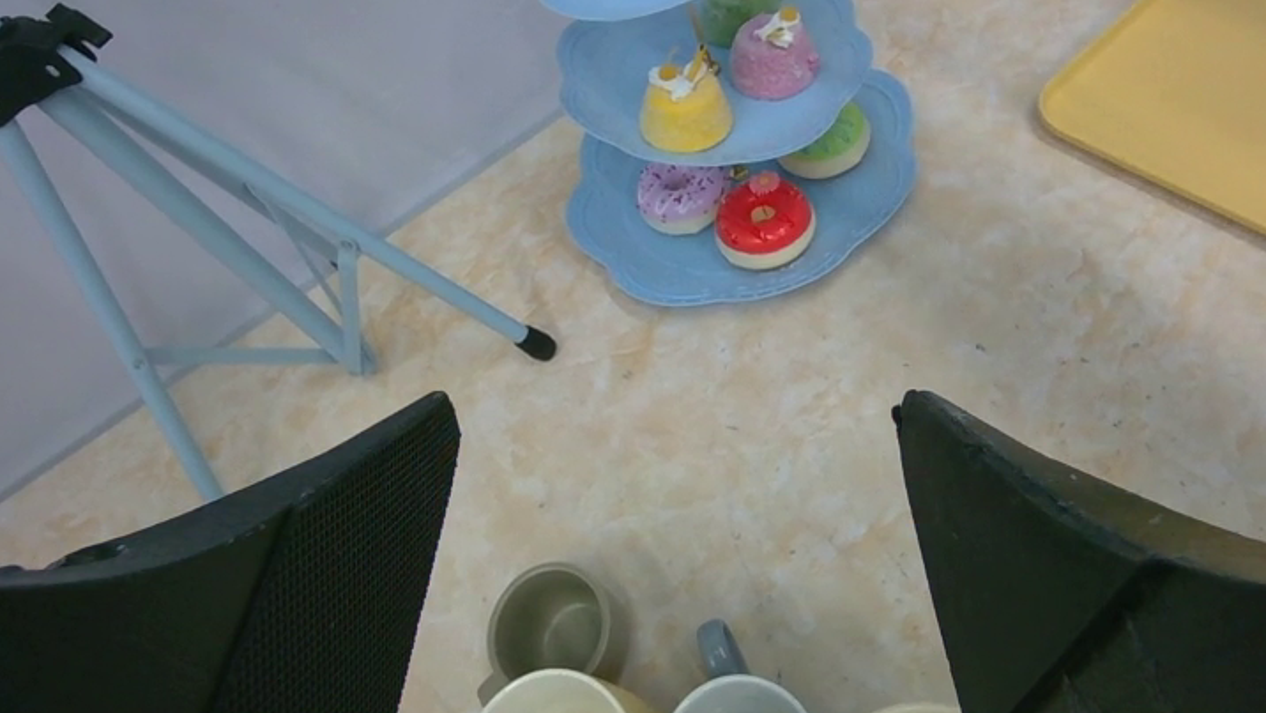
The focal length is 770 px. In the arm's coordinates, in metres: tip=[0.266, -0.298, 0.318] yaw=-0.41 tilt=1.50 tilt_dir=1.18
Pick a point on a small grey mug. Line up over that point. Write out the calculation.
Small grey mug: at (549, 621)
Where the gripper would land: (833, 687)
Error right in the picture ≈ -0.152 m
Error up in the picture ≈ 0.039 m
Picture right, in the arm's axes = (cos(yaw), sin(yaw)) = (cos(-0.41), sin(-0.41)) = (0.917, -0.399)
Picture up, in the arm's axes = (-sin(yaw), cos(yaw)) = (0.399, 0.917)
Move = error right * picture right + error up * picture up = -0.152 * (0.917, -0.399) + 0.039 * (0.399, 0.917) = (-0.124, 0.096) m
Goal = tip + move = (0.266, -0.298) + (-0.124, 0.096) = (0.142, -0.202) m
Length of the move = sqrt((-0.124)^2 + 0.096^2) = 0.157 m
Lined up to begin with (within 0.02 m)? 0.157 >= 0.02, so no
